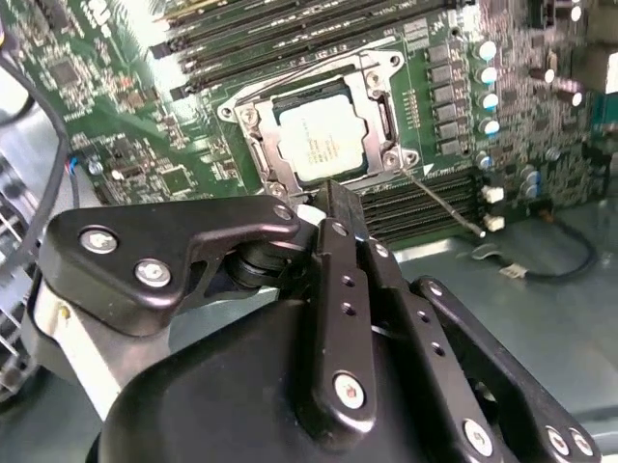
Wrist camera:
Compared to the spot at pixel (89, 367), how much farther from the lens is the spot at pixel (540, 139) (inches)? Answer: Roughly 6.0 inches.
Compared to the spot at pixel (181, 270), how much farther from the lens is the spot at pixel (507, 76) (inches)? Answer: Roughly 5.0 inches.
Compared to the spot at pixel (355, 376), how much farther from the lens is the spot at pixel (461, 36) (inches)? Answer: Roughly 5.0 inches.
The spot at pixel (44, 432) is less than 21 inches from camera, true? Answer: yes
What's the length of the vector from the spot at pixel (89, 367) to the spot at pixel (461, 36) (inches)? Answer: Approximately 8.3 inches.
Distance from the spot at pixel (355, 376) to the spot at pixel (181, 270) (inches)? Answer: I get 1.5 inches.
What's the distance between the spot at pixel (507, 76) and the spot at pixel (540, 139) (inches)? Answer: About 1.8 inches.
